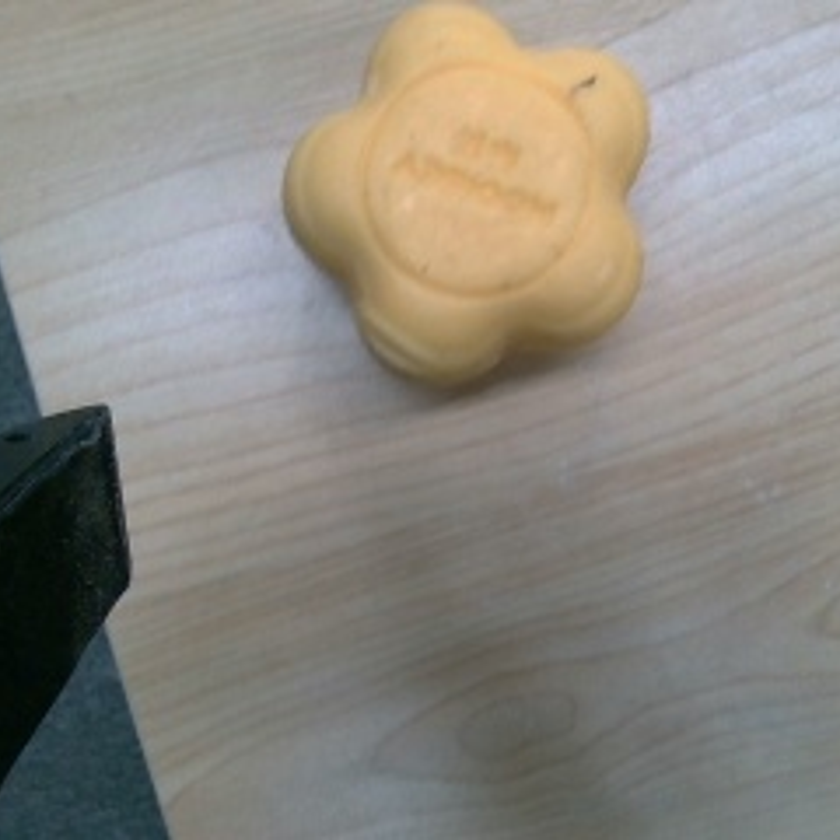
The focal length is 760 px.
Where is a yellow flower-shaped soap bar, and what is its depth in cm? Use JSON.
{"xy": [460, 183], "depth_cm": 12.2}
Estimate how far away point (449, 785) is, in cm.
16.1
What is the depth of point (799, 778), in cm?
15.9
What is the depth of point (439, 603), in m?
0.160
